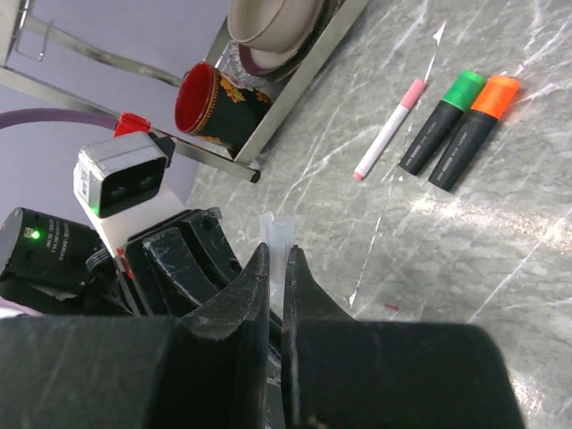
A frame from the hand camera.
<question>The orange cap at (493, 100) width?</question>
<answer>About 2.5 centimetres.</answer>
<question>Find which of the pink cap at (416, 89) and the orange cap at (493, 100) lies farther from the camera.</question>
<answer>The pink cap is further.</answer>
<question>Let me know the depth of the green cap at (466, 89).</question>
<answer>31.7 centimetres.</answer>
